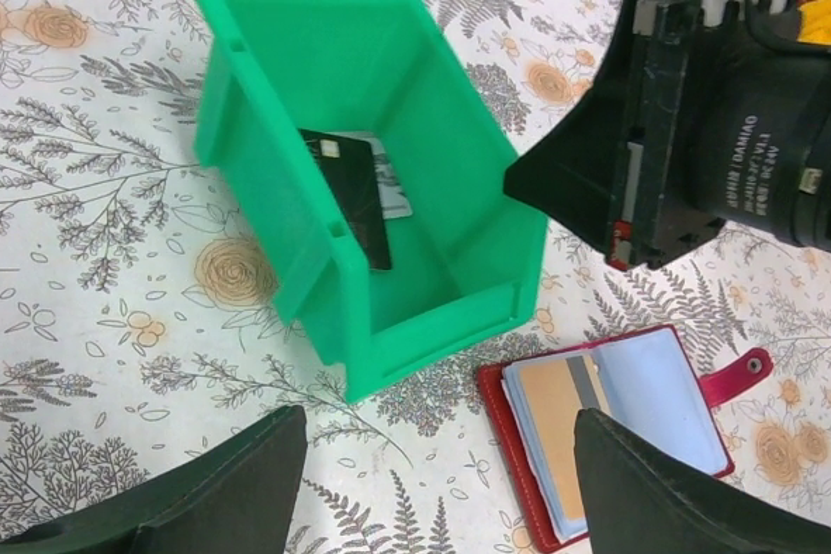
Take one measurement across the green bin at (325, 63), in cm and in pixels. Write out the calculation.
True span ≈ 12.9 cm
Edge pixels: (248, 220), (482, 99)
Span in pixels = √((482 - 248)² + (220 - 99)²) = 263 px
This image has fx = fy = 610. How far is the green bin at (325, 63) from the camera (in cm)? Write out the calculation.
Depth = focal length · true span / span in pixels = 610 · 12.9 / 263 = 29.9 cm
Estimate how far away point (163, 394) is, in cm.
26.7
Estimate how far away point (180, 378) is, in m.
0.273
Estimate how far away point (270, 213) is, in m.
0.272
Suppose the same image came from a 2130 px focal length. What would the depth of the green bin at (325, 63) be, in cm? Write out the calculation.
Depth = focal length · true span / span in pixels = 2130 · 12.9 / 263 = 104.5 cm
